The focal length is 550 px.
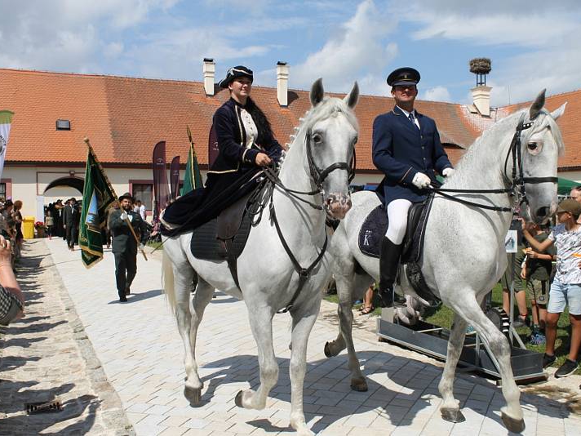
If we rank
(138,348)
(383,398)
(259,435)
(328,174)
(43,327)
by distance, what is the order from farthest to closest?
(43,327), (138,348), (383,398), (259,435), (328,174)

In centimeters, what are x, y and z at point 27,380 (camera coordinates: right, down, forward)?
(-316, 195, 655)

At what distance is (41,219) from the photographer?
3106 cm

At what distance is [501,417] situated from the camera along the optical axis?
15.1ft

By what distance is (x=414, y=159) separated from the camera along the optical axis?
554 cm

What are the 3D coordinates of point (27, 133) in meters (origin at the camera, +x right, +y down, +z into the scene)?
(-15.08, -4.84, 31.28)

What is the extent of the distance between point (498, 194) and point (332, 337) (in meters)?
4.10

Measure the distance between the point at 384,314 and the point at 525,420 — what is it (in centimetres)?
354

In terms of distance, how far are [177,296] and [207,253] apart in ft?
3.70

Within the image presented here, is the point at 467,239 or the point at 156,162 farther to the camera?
the point at 156,162

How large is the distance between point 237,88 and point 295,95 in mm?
34567

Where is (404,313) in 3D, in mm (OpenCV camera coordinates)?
(1606, 1341, 7703)

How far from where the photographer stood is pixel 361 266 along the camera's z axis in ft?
20.0

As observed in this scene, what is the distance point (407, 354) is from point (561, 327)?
9.72 ft

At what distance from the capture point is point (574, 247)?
679 centimetres

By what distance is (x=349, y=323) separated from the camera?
6.03m

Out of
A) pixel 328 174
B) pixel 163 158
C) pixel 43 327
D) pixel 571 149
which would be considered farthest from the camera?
pixel 571 149

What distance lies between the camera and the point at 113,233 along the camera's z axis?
41.1 ft

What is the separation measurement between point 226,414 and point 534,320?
558 cm

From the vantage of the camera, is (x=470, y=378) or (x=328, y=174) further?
(x=470, y=378)

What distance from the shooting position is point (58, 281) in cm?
1528

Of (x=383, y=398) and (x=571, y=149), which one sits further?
(x=571, y=149)

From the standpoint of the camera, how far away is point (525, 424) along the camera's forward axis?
456 centimetres
